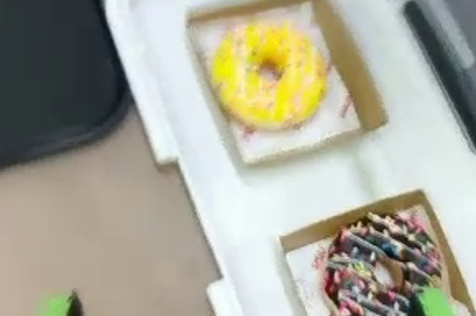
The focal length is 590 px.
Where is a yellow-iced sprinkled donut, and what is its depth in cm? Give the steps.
Pixel: (268, 67)
Endpoints: (212, 75), (325, 75)
Apparent size = 325 - 212 = 113 px
Actual size ~ 9.1 cm
Depth = focal length * actual size / apparent size = 590 * 9.1 / 113 = 47.5 cm
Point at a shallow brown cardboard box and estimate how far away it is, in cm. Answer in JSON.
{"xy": [325, 228], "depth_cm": 44.2}
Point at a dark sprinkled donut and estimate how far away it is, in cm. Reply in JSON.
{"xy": [391, 243], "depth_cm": 43.1}
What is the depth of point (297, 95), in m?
0.47
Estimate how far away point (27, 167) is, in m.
0.43
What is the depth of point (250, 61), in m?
0.47
